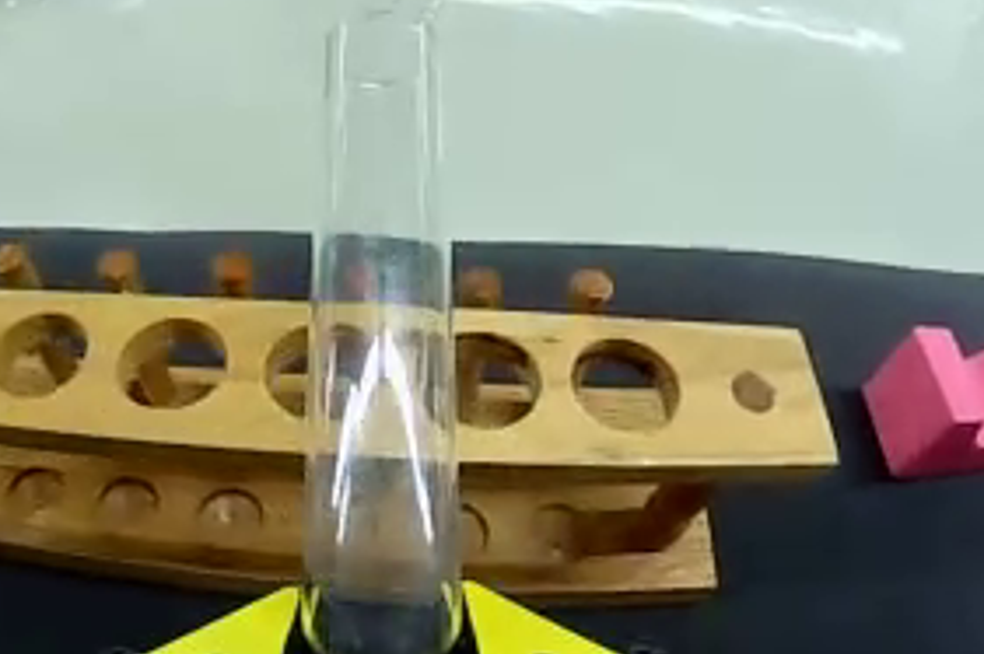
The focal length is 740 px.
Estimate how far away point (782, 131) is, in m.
1.80
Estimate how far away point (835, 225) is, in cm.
157.2
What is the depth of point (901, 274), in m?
0.29
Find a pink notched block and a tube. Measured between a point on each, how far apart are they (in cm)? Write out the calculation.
Pink notched block: pixel (950, 410), depth ≈ 19.4 cm
Tube: pixel (358, 638), depth ≈ 9.1 cm
Gap in the image plane ≈ 18.6 cm
Depth gap = 19.4 − 9.1 = 10.3 cm
Straight-line distance = √(gap in the image plane² + depth gap²) = √(18.6² + 10.3²) = 21.3 cm
